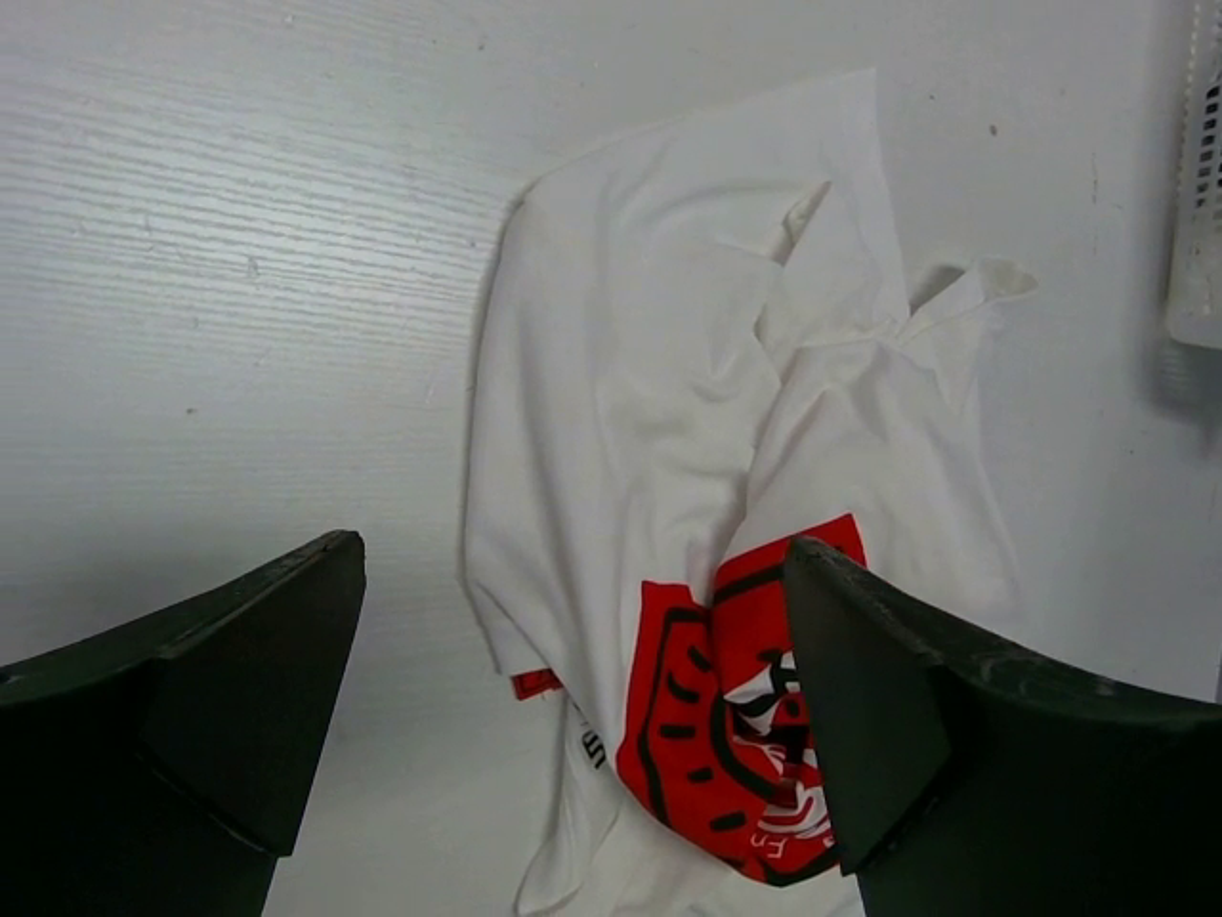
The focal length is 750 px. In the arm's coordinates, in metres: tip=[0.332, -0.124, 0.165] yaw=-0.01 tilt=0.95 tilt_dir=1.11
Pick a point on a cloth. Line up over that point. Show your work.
Cloth: pixel (715, 383)
Going straight down, the gripper lands at: (375, 486)
Error right in the image: about 0.149 m
Error up in the image: about 0.041 m
Image right, in the arm's axes = (cos(yaw), sin(yaw)) = (cos(-0.01), sin(-0.01)) = (1.000, -0.010)
Image up, in the arm's axes = (-sin(yaw), cos(yaw)) = (0.010, 1.000)
Move = error right * image right + error up * image up = 0.149 * (1.000, -0.010) + 0.041 * (0.010, 1.000) = (0.149, 0.040) m
Goal = tip + move = (0.332, -0.124) + (0.149, 0.040) = (0.481, -0.084) m
Distance to move = sqrt(0.149^2 + 0.040^2) = 0.154 m
Already lined up (within 0.02 m)? 0.154 >= 0.02, so no
